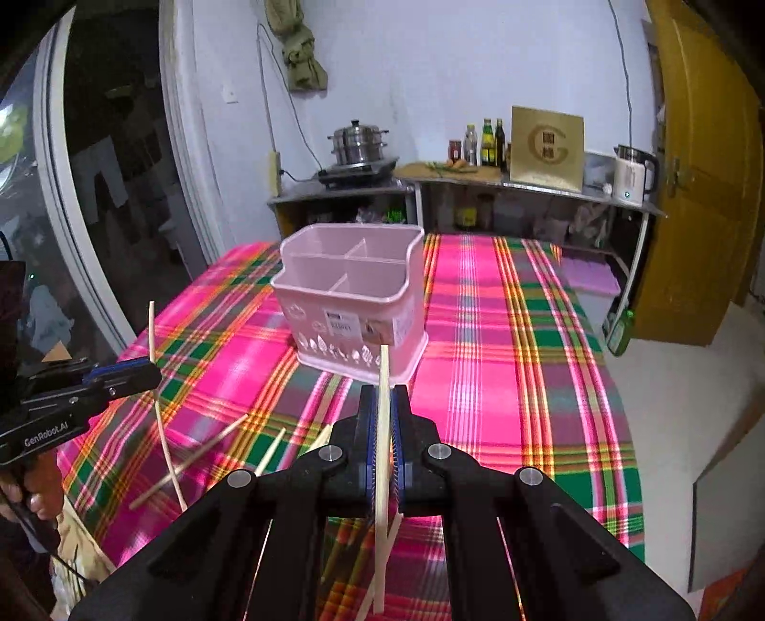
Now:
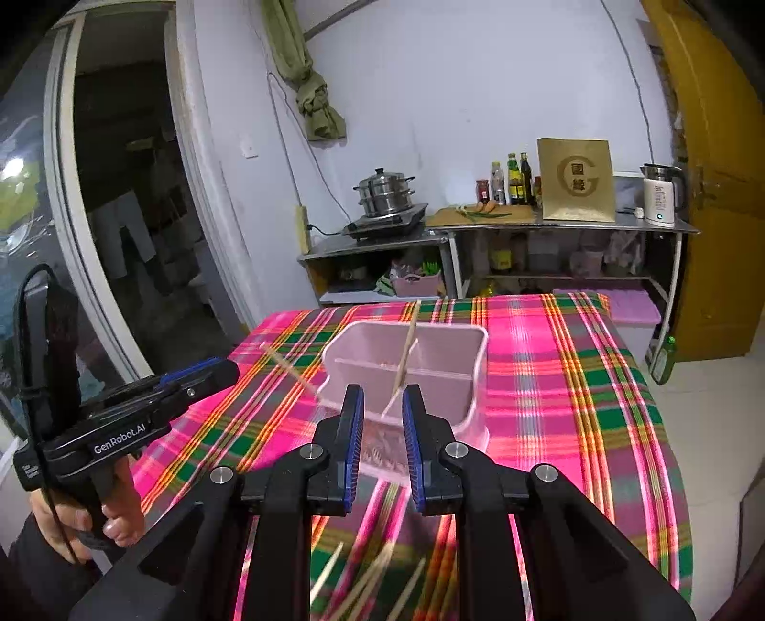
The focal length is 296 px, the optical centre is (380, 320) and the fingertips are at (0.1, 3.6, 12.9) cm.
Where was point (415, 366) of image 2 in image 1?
[360, 255]
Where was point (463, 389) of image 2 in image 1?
[398, 271]
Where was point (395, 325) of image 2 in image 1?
[345, 228]
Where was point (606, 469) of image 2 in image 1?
[541, 379]
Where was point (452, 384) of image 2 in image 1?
[389, 267]
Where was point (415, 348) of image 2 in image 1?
[362, 245]
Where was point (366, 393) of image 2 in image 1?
[316, 283]
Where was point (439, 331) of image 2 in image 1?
[382, 230]
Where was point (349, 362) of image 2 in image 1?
[303, 255]
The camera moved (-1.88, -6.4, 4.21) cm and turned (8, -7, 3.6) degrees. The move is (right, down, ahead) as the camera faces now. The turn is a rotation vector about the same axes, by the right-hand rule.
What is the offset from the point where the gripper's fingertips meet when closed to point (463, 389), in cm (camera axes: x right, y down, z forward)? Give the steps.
Same point in image 1: (398, 271)
Lens distortion: small
Corrected for the turn = (398, 271) rotated by (-8, 7, -3.6) degrees = (432, 310)
Parallax in y = 310 - 389 = -79 px
Pixels from centre = 310 - 320 = -10 px
Depth = (focal length · move down - pixels from centre · move ahead) / parallax = (296 · (-6.4) - (-10) · 4.21) / (-79) = (-1894.4 - (-42.1)) / (-79) = -1852.3 / (-79) = 23.4 cm
Right of the camera ≈ 6.9 cm
Down from the camera ≈ 5.7 cm
Offset = (right, down, depth) - fingertips = (6.9, 5.7, 23.4) - (0.1, 3.6, 12.9) = (6.8, 2.1, 10.5) cm
Between the fingers? no
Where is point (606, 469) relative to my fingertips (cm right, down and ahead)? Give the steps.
Same point in image 1: (541, 379)
Lens distortion: too large to triangulate
Depth by eye ≈ 20.4 cm
Right of the camera ≈ 23.0 cm
Down from the camera ≈ 15.2 cm
Offset = (right, down, depth) - fingertips = (23.0, 15.2, 20.4) - (0.1, 3.6, 12.9) = (22.9, 11.6, 7.5) cm
Between the fingers? no
